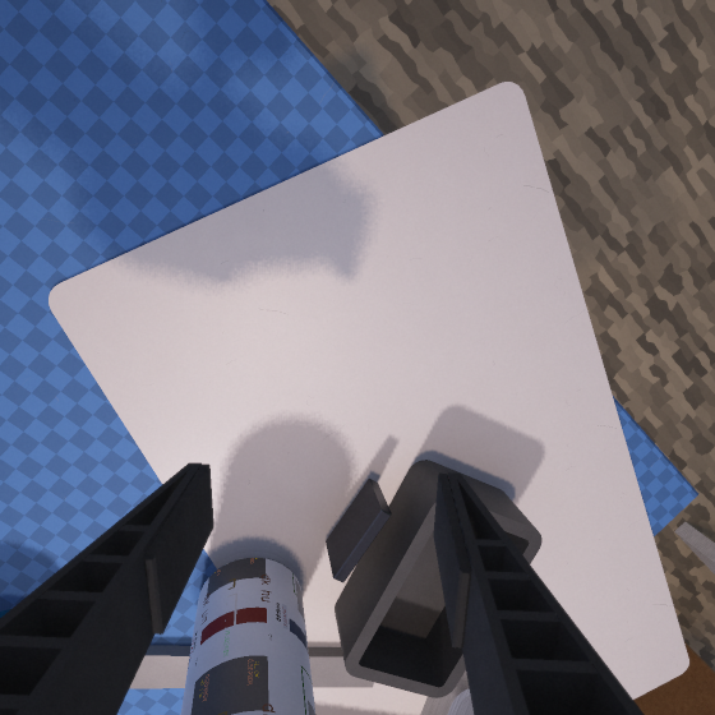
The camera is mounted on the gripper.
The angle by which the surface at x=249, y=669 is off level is 90 degrees.
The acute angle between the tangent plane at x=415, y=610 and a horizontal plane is 0 degrees.
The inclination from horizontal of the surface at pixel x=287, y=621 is 90 degrees.
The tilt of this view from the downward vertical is 18 degrees.
